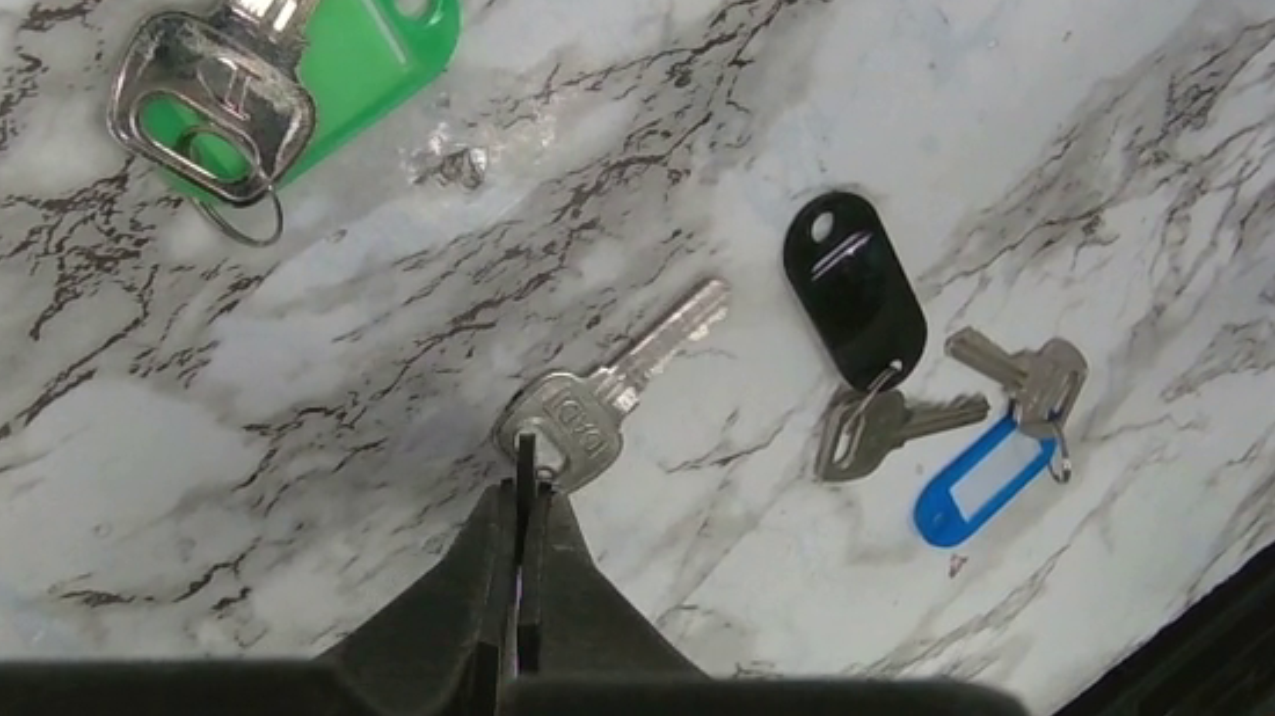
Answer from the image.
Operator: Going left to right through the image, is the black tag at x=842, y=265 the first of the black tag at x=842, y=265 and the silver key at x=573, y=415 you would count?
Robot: no
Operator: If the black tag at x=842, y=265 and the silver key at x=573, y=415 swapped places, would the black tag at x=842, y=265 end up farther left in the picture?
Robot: yes
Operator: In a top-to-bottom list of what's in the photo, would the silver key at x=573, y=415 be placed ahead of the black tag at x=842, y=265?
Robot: no
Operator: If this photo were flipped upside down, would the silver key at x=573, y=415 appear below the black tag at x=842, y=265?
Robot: no
